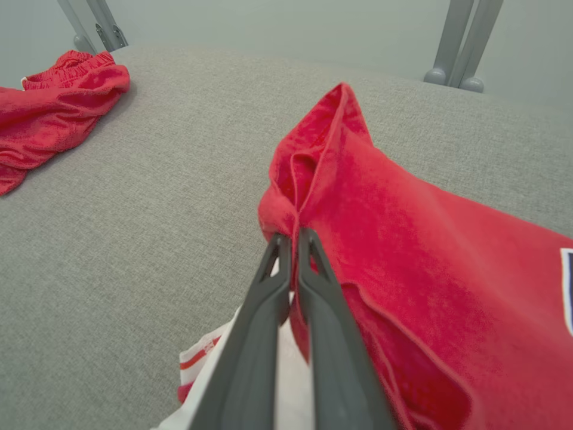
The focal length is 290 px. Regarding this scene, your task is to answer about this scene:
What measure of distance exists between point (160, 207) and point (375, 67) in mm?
569

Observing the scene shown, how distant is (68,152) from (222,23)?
1.984ft

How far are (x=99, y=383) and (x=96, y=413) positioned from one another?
0.051 feet

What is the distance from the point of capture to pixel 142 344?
0.578ft

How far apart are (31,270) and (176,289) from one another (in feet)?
0.42

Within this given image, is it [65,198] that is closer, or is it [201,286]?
[201,286]

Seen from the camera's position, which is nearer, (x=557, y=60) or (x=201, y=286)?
(x=201, y=286)

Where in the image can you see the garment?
(409, 238)

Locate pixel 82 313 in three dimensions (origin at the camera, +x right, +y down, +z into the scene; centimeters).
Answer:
(-13.7, 6.6, 19.4)

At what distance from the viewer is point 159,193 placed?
24.3cm

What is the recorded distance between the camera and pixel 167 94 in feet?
1.12

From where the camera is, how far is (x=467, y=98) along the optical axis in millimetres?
297

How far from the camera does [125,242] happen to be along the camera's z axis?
22.0 centimetres

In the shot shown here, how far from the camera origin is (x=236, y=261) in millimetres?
197

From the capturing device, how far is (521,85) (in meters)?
0.51

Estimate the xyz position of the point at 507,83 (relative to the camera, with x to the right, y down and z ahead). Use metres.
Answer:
(0.394, -0.233, 0.516)

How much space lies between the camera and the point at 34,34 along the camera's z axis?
0.78 metres
